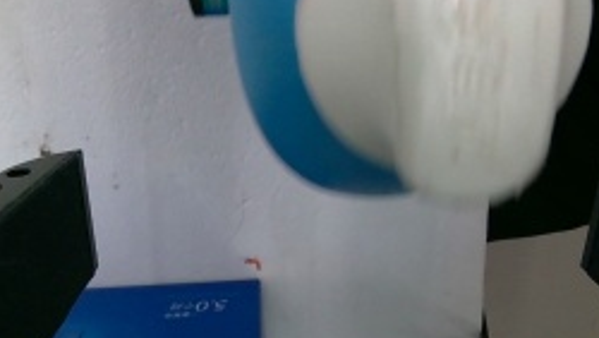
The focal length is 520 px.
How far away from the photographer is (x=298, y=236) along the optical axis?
1.036 ft

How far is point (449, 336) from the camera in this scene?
34.7 centimetres

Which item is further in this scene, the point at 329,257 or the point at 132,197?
the point at 329,257

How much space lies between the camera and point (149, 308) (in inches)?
11.38

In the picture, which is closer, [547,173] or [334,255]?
[334,255]

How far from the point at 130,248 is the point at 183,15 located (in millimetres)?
138

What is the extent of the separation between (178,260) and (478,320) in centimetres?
19.8

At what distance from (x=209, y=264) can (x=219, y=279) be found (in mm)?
11

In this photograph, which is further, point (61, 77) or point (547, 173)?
point (547, 173)

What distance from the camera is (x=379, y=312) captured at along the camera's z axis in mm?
336

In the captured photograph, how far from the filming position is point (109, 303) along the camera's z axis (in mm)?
295

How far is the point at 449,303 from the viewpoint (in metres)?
0.339

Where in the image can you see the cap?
(444, 39)

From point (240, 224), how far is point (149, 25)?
12.3 centimetres

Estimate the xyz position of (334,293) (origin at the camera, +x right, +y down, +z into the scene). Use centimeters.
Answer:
(2.2, 7.8, 32.9)

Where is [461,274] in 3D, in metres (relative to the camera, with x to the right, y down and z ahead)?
(0.103, 0.067, 0.334)

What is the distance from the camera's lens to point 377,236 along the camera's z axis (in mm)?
321

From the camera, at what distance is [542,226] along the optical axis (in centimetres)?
42.7
